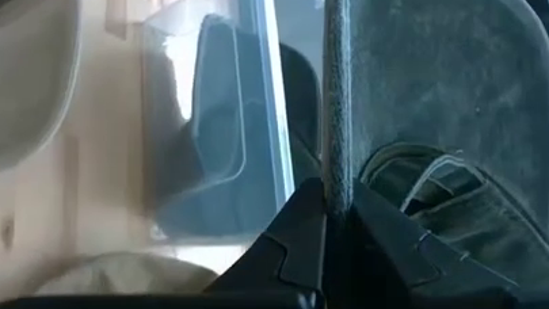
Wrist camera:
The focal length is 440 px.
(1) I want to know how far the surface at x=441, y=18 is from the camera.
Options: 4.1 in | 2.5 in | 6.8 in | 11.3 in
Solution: 6.8 in
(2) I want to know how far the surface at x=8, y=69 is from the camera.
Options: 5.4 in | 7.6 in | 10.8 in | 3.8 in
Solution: 10.8 in
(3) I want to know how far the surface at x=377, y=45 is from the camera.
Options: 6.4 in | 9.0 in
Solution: 6.4 in
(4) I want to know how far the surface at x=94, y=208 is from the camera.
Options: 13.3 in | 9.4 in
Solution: 13.3 in
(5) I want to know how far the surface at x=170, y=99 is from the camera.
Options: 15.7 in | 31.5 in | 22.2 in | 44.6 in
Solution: 15.7 in
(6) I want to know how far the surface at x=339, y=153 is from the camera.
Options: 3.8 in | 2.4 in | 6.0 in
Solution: 3.8 in
